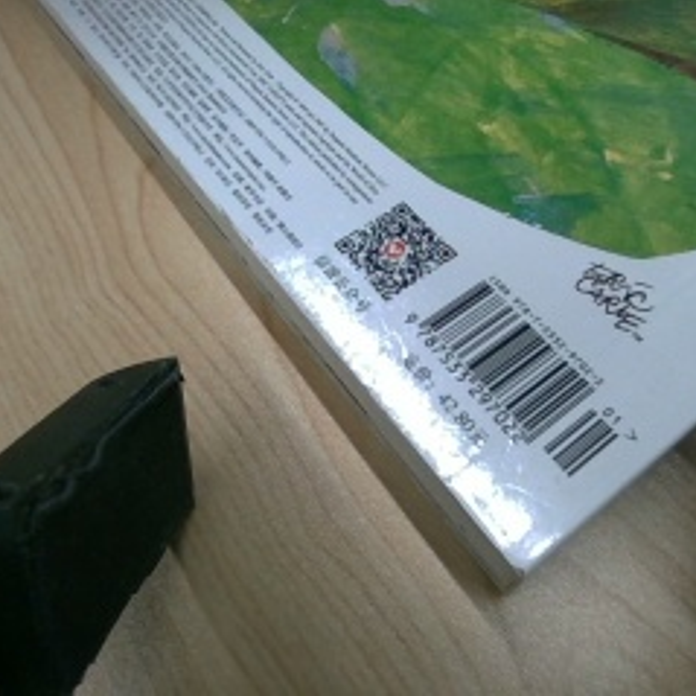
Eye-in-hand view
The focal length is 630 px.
Query: Estimate the barcode at [537, 385]'s real width, not how big it looks in the image.
Result: 0.5 inches, roughly.
Query: length the barcode at [537, 385] please
Result: 0.9 inches, roughly.
Query: Report the depth value at the book.
Result: Estimated at 4.3 inches.
Query: What's the distance to the QR code from the camera position?
Result: 4.1 inches.
Query: Can I get the width of the QR code?
Result: 0.5 inches, roughly.
